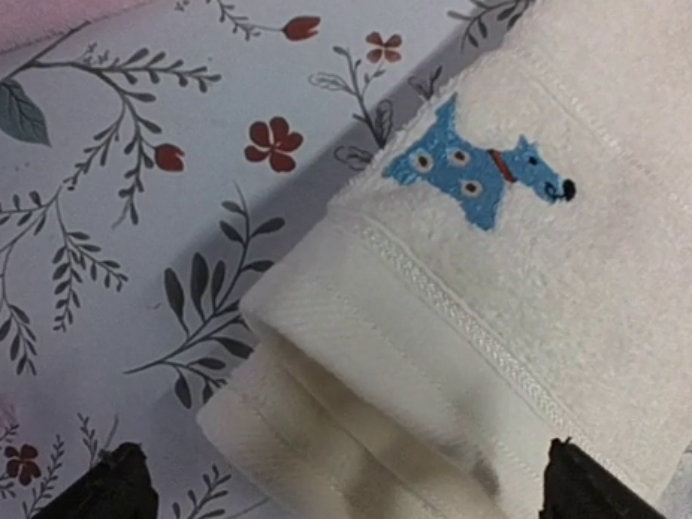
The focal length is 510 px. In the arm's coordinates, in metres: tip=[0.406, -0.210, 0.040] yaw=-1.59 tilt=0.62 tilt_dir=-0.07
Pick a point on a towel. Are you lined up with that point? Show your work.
Towel: at (558, 262)
Where the gripper would land, going straight down: (344, 443)
Error right in the image ≈ 0.052 m
Error up in the image ≈ 0.045 m
Image right, in the arm's axes = (cos(yaw), sin(yaw)) = (cos(-1.59), sin(-1.59)) = (-0.019, -1.000)
Image up, in the arm's axes = (-sin(yaw), cos(yaw)) = (1.000, -0.019)
Move = error right × image right + error up × image up = 0.052 × (-0.019, -1.000) + 0.045 × (1.000, -0.019) = (0.044, -0.053) m
New position = tip + move = (0.406, -0.210) + (0.044, -0.053) = (0.450, -0.263) m
Length of the move = √(0.044² + (-0.053)²) = 0.069 m
Lined up (within 0.02 m)? 0.069 ≥ 0.02, so no
